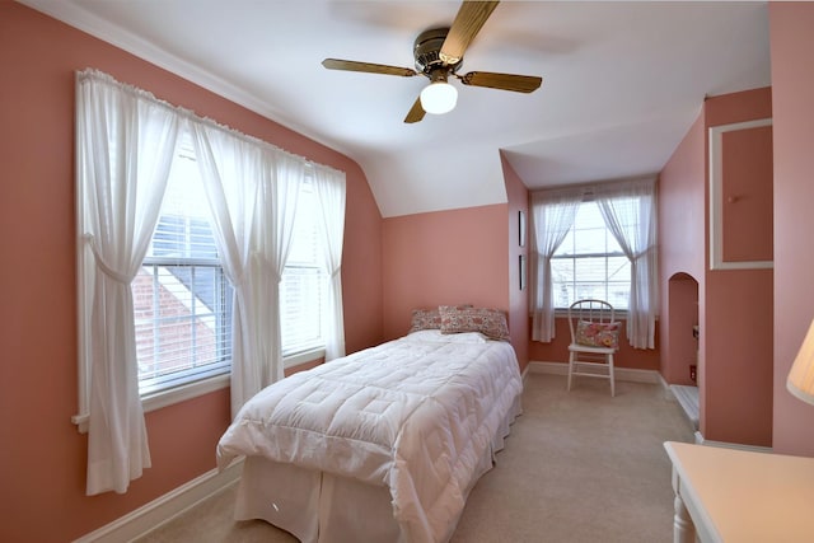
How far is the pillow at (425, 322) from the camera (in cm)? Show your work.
Endpoints: (411, 320), (441, 320)
Actual span ≈ 32.7 cm
Span in the image = 441 − 411 = 30 px
Focal length ≈ 340 px
Depth = focal length × actual span / span in the image = 340 × 32.7 / 30 = 370.6 cm
